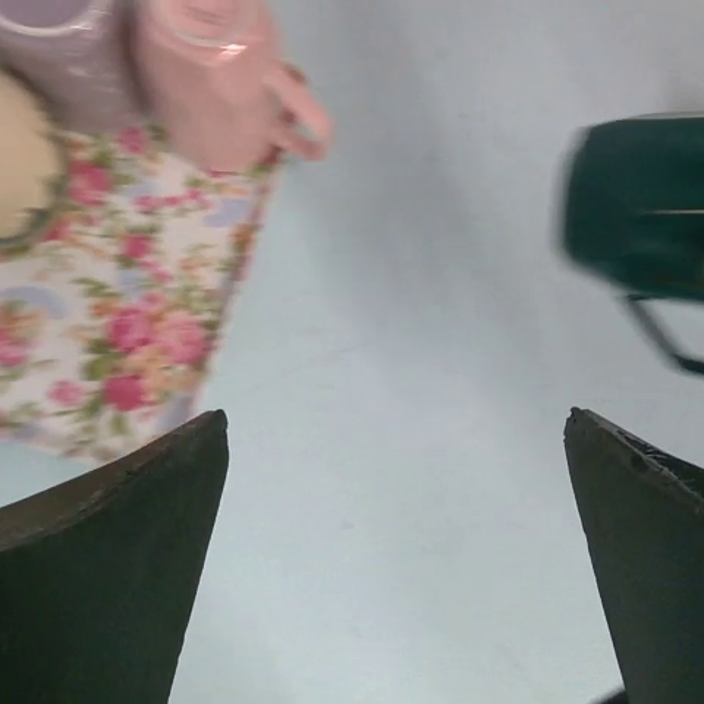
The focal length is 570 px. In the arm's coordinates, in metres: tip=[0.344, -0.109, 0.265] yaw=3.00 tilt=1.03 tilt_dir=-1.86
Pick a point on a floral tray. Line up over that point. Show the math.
Floral tray: pixel (74, 338)
Going straight down, the gripper lands at: (315, 428)
Gap right in the picture ≈ -0.155 m
Gap up in the picture ≈ 0.058 m
Picture right, in the arm's axes = (cos(yaw), sin(yaw)) = (cos(3.00), sin(3.00)) = (-0.990, 0.141)
Picture up, in the arm's axes = (-sin(yaw), cos(yaw)) = (-0.141, -0.990)
Move = gap right × picture right + gap up × picture up = -0.155 × (-0.990, 0.141) + 0.058 × (-0.141, -0.990) = (0.145, -0.079) m
New position = tip + move = (0.344, -0.109) + (0.145, -0.079) = (0.489, -0.188) m
Length of the move = √(0.145² + (-0.079)²) = 0.165 m
Already lined up (within 0.02 m)? 0.165 ≥ 0.02, so no
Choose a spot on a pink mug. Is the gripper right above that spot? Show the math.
Pink mug: pixel (228, 99)
Going straight down, the gripper lands at: (315, 428)
Gap right in the picture ≈ -0.058 m
Gap up in the picture ≈ 0.178 m
Picture right, in the arm's axes = (cos(yaw), sin(yaw)) = (cos(3.00), sin(3.00)) = (-0.990, 0.141)
Picture up, in the arm's axes = (-sin(yaw), cos(yaw)) = (-0.141, -0.990)
Move = gap right × picture right + gap up × picture up = -0.058 × (-0.990, 0.141) + 0.178 × (-0.141, -0.990) = (0.032, -0.184) m
New position = tip + move = (0.344, -0.109) + (0.032, -0.184) = (0.376, -0.293) m
Length of the move = √(0.032² + (-0.184)²) = 0.187 m
Lined up (within 0.02 m)? 0.187 ≥ 0.02, so no
